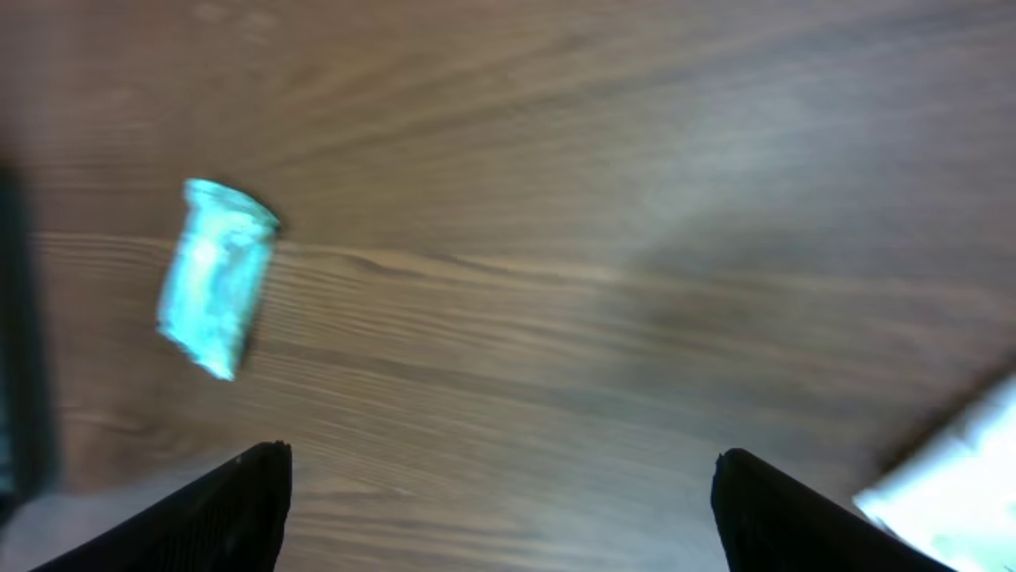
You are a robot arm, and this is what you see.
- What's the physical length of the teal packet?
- 12.6 centimeters
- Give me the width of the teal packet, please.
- 6.2 centimeters
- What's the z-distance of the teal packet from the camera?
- 34.9 centimeters
